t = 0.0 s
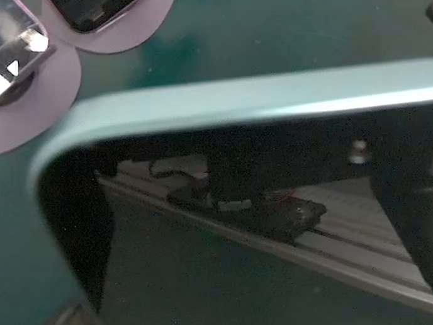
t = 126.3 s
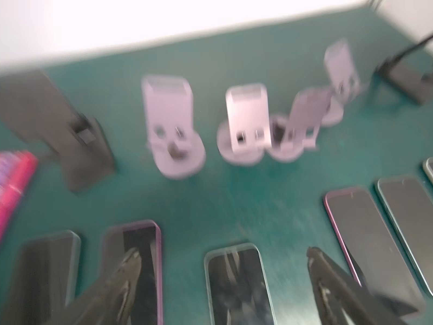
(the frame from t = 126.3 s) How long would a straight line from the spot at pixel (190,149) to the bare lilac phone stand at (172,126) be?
Approximately 7.4 cm
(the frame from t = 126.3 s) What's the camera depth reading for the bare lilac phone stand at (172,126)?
Approximately 24.3 cm
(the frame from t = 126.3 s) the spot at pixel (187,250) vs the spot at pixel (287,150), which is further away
The spot at pixel (287,150)
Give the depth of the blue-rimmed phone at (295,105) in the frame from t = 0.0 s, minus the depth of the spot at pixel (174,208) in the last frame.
-22.4 cm
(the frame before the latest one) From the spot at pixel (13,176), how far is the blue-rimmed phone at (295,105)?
Approximately 23.3 cm
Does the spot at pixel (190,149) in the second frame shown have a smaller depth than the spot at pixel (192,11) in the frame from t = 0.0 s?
No
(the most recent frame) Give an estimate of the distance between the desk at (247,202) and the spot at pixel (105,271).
Approximately 20.3 cm
